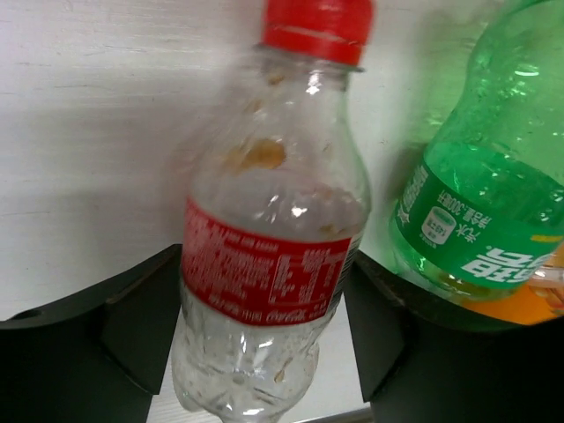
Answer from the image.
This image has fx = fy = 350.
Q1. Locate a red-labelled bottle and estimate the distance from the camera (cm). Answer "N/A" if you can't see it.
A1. (269,264), 10.5 centimeters

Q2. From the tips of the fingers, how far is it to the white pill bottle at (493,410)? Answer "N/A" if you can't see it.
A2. N/A

